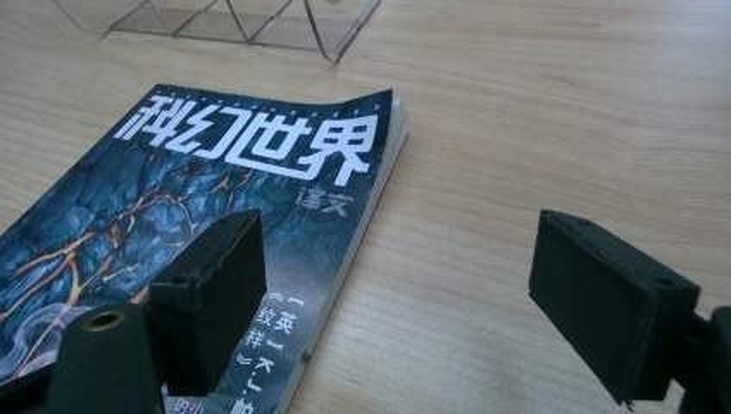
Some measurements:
- is the camera less than 21cm away from point (x=504, y=313)
Yes or no?
- Yes.
- Give me the range from the camera to point (x=442, y=357). (Unit: cm)
- It's 14.2cm away.
- the depth at point (x=597, y=204)? (Unit: cm)
- Roughly 16.5cm from the viewpoint.
